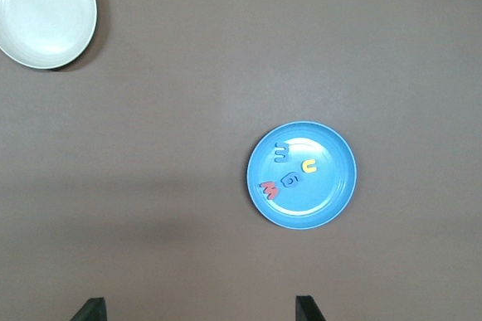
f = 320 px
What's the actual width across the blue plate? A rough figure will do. 0.20 m
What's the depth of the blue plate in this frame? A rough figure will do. 0.60 m
